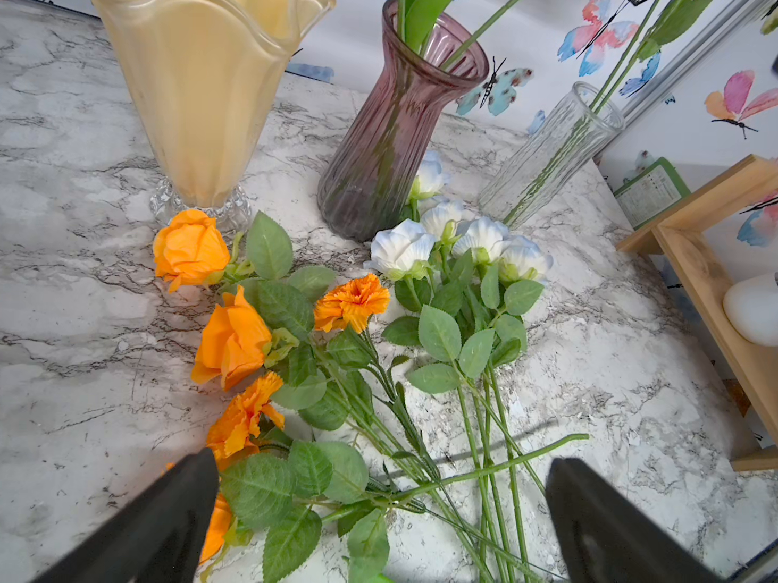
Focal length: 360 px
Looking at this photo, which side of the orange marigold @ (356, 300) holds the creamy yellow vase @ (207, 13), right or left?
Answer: Left
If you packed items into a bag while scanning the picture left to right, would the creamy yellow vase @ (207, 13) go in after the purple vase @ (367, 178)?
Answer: No
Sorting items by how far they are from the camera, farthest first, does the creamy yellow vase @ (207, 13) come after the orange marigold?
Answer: Yes
